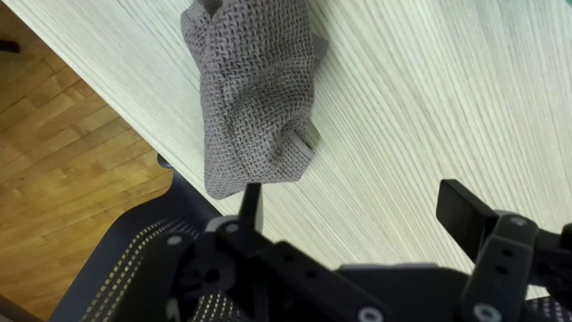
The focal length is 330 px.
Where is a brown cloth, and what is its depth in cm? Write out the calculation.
Position in the image: (258, 99)
Opposite edges: (200, 101), (314, 83)
Span in the image = √((314 − 200)² + (101 − 83)²) = 115 px
Physical span ≈ 8.8 cm
Distance = focal length × physical span / span in the image = 330 × 8.8 / 115 = 25.3 cm
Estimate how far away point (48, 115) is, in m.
1.302
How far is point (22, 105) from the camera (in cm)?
129.2
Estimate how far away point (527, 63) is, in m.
0.269
